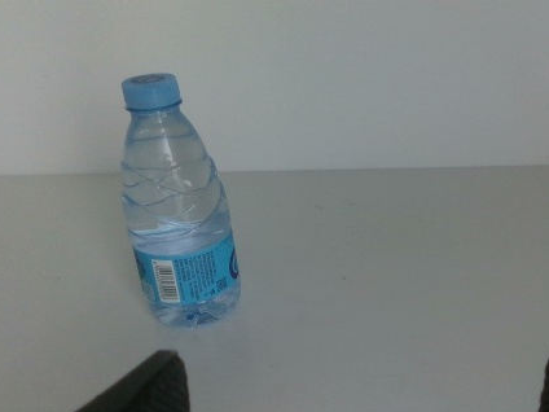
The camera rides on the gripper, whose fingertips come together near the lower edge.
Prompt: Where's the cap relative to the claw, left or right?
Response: left

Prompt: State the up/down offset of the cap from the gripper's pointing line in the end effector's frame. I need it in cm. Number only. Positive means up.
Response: 3.5

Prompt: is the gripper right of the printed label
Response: Yes.

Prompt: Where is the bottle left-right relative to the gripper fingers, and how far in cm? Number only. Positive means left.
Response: 10.5

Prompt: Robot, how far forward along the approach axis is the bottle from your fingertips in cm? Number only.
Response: 24.5

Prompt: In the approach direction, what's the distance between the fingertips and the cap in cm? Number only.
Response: 23.9

